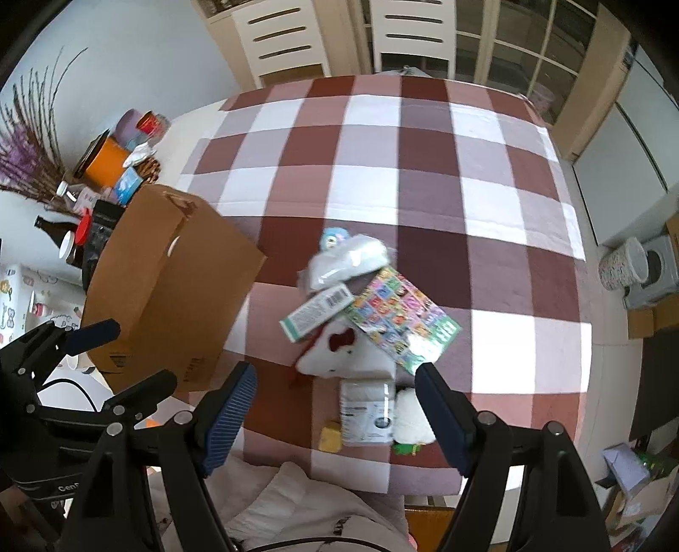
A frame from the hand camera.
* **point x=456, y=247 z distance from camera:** 291 millimetres
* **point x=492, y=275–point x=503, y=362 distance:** 103 millimetres
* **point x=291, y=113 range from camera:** 401 millimetres
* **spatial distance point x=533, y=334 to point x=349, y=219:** 277 millimetres
